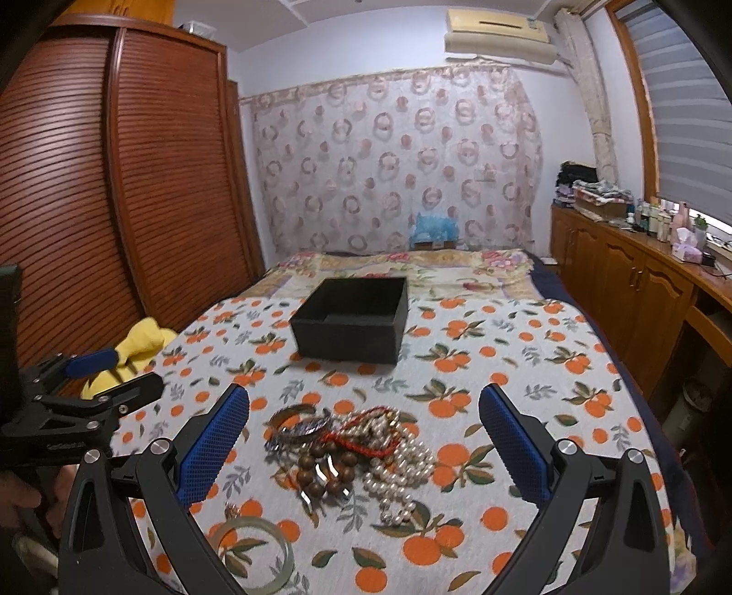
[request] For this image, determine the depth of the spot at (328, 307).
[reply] 0.435 metres.
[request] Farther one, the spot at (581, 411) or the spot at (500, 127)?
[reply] The spot at (500, 127).
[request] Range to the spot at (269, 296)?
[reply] 1.160 metres.
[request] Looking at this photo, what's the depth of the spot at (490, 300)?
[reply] 0.418 metres.
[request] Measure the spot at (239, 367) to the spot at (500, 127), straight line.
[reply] 2.222 metres.
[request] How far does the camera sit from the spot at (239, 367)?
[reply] 0.347 metres.
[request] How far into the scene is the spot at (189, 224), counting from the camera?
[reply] 0.990 metres.
